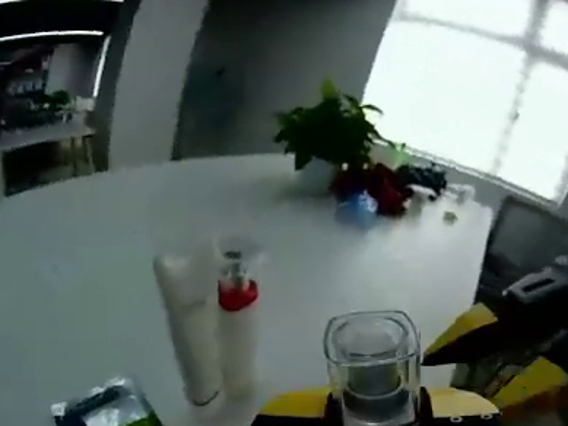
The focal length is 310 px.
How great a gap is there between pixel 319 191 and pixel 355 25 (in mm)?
1892

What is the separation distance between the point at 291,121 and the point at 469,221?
2.697 feet

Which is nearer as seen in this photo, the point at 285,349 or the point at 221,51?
the point at 285,349

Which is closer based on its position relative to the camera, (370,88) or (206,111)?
(370,88)

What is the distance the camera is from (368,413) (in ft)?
0.261

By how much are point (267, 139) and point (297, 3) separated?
1359 millimetres

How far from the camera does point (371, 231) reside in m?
0.802

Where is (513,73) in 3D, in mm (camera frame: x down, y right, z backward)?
(-1059, 1475, -1552)

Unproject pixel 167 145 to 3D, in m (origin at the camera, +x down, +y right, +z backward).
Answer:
(-0.686, -1.192, -2.888)

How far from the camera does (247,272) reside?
25.8 cm

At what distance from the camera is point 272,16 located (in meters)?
2.606

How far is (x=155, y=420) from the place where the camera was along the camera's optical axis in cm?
23.9

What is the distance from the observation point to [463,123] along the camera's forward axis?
1.858 meters

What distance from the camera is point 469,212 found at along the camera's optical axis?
1270mm

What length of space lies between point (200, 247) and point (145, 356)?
0.208 m

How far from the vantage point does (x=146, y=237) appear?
598 millimetres

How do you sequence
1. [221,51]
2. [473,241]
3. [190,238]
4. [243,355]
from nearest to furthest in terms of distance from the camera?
[243,355] < [190,238] < [473,241] < [221,51]

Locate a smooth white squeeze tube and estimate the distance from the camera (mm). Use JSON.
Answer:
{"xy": [186, 330], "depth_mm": 210}

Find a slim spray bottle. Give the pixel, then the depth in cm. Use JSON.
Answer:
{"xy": [235, 334], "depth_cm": 25.8}
